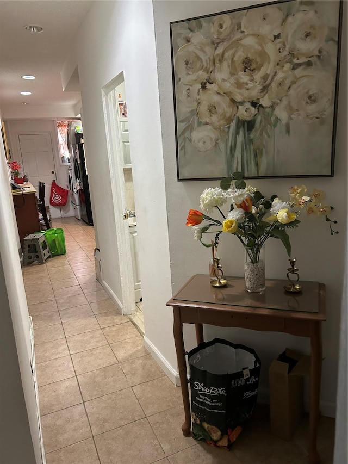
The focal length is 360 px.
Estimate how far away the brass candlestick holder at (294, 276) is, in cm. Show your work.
Edges: (290, 258), (296, 294)
True size ≈ 17.5 cm
Size in the image = √((296 - 290)² + (294 - 258)²) = 36 px
Depth = focal length × true size / size in the image = 360 × 17.5 / 36 = 175.0 cm
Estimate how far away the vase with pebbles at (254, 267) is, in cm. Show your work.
Edges: (261, 247), (262, 292)
True size ≈ 22.1 cm
Size in the image = √((262 - 261)² + (292 - 247)²) = 45 px
Depth = focal length × true size / size in the image = 360 × 22.1 / 45 = 176.8 cm
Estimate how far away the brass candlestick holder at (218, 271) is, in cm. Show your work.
Edges: (211, 259), (221, 288)
True size ≈ 15.8 cm
Size in the image = √((221 - 211)² + (288 - 259)²) = 31 px
Depth = focal length × true size / size in the image = 360 × 15.8 / 31 = 183.5 cm
